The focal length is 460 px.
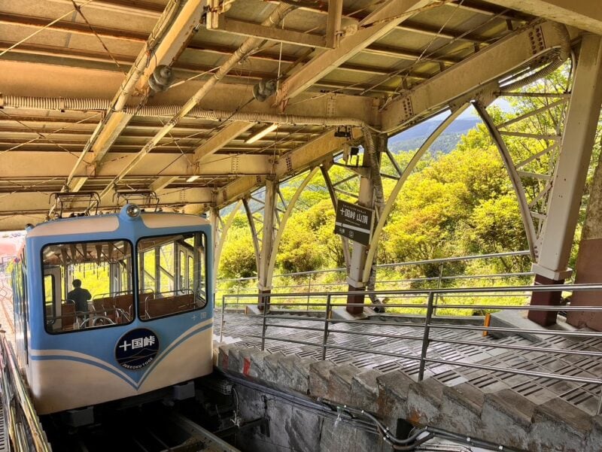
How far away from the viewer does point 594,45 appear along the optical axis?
4703mm

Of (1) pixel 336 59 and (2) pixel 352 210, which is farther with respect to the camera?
(2) pixel 352 210

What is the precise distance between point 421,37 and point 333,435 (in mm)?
4891

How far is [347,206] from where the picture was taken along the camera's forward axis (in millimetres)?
8086

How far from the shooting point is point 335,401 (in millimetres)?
4375

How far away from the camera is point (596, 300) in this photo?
482 centimetres

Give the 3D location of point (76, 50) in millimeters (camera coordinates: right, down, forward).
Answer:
(-2550, -1991, 5254)

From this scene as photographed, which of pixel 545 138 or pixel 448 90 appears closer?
pixel 545 138

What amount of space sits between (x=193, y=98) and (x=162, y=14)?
1566 millimetres

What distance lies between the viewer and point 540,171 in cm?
1602

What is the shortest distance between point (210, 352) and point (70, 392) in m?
1.77

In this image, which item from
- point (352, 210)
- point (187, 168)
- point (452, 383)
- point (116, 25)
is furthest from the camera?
point (187, 168)

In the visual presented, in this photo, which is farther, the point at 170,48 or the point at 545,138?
the point at 545,138

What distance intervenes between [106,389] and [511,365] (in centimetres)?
432

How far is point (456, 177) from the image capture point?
62.2ft

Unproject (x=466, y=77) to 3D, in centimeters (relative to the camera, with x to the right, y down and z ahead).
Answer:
(229, -205, 639)

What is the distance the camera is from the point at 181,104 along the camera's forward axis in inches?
250

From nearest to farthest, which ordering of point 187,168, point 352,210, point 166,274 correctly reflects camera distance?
point 166,274 → point 352,210 → point 187,168

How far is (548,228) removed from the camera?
513 cm

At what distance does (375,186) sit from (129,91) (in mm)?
4372

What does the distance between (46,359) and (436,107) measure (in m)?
6.16

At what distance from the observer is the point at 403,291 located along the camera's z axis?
4078 mm

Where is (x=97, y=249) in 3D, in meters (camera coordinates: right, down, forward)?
(-2.35, 0.27, 5.35)
